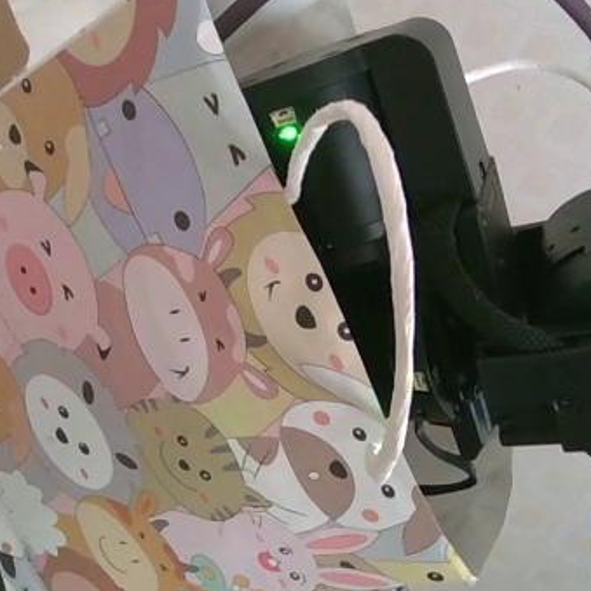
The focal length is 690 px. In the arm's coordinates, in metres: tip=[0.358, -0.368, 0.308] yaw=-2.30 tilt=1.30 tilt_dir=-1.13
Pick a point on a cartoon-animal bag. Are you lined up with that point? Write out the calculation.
Cartoon-animal bag: pixel (82, 305)
Where the gripper would land, going straight down: left of the picture
Gap right in the picture ≈ 0.048 m
Gap up in the picture ≈ 0.096 m
Picture right, in the arm's axes = (cos(yaw), sin(yaw)) = (cos(-2.30), sin(-2.30)) = (-0.666, -0.746)
Picture up, in the arm's axes = (-sin(yaw), cos(yaw)) = (0.746, -0.666)
Move = gap right × picture right + gap up × picture up = 0.048 × (-0.666, -0.746) + 0.096 × (0.746, -0.666) = (0.040, -0.100) m
Goal = tip + move = (0.358, -0.368) + (0.040, -0.100) = (0.398, -0.468) m
Length of the move = √(0.040² + (-0.100)²) = 0.108 m
Lined up (within 0.02 m)? 0.108 ≥ 0.02, so no
